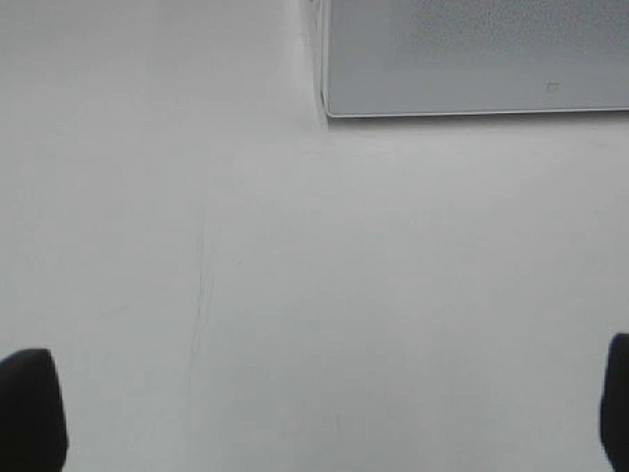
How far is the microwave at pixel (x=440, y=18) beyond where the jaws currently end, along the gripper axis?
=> Roughly 41.3cm.
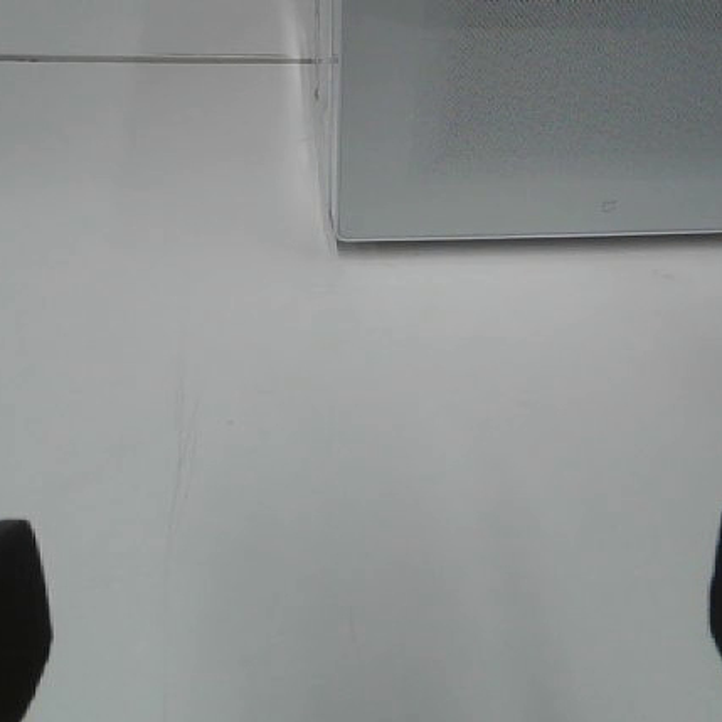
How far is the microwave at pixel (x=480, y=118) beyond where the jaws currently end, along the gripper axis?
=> Roughly 41.4cm.
